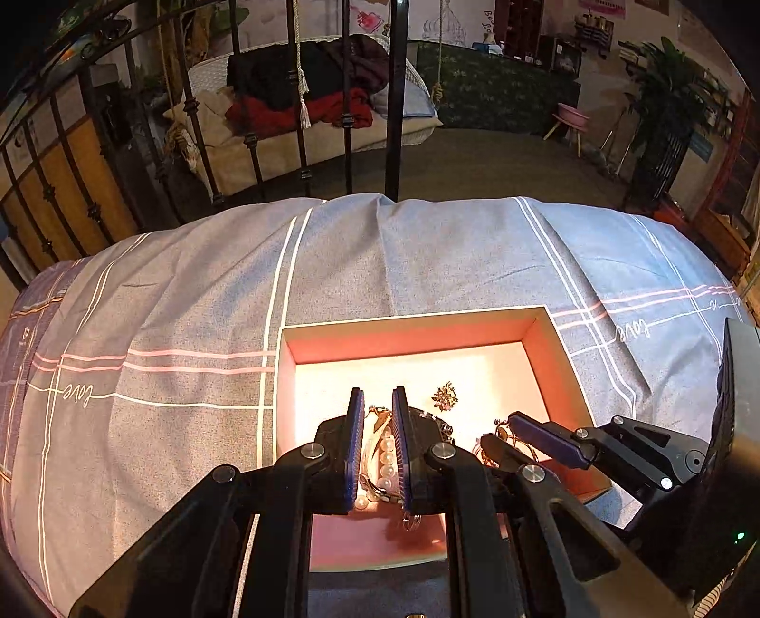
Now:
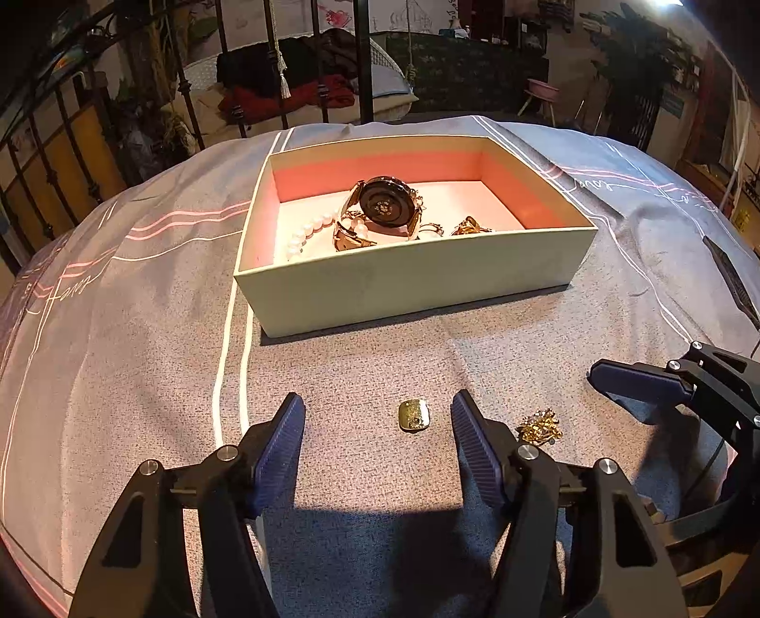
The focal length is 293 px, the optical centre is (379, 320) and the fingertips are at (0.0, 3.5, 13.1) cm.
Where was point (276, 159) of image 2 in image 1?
[292, 332]
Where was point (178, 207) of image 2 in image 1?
[178, 342]
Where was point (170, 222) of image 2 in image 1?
[171, 364]
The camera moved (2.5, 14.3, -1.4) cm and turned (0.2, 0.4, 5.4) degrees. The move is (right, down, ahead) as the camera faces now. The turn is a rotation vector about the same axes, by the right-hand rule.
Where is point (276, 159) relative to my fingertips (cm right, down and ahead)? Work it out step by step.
Same point in image 1: (292, 332)
Lens distortion: too large to triangulate
Depth by eye ≈ 20.0 cm
Right of the camera ≈ -8.3 cm
Down from the camera ≈ -13.0 cm
Offset = (right, down, depth) - fingertips = (-8.3, -13.0, 20.0) - (0.0, 3.5, 13.1) = (-8.3, -16.5, 6.9) cm
Is that point where the fingertips would close? no
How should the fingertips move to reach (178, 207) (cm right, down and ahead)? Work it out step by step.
Same point in image 1: (178, 342)
Lens distortion: too large to triangulate
Depth by eye ≈ 22.0 cm
Right of the camera ≈ -19.6 cm
Down from the camera ≈ -11.0 cm
Offset = (right, down, depth) - fingertips = (-19.6, -11.0, 22.0) - (0.0, 3.5, 13.1) = (-19.6, -14.5, 8.9) cm
Is that point where the fingertips would close? no
